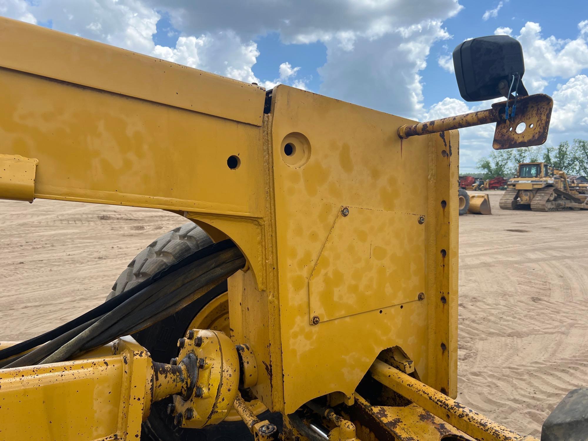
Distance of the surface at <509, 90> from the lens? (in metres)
Approximately 1.260 metres.

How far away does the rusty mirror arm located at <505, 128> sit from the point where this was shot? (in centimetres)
Approximately 136.4 centimetres.

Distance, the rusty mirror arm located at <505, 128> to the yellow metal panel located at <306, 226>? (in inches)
Approximately 23.9 inches.

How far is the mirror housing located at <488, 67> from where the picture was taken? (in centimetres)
Approximately 123.7 centimetres.

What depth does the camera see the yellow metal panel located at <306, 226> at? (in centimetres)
Approximately 139.9 centimetres.

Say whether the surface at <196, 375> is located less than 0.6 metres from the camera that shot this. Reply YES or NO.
NO.

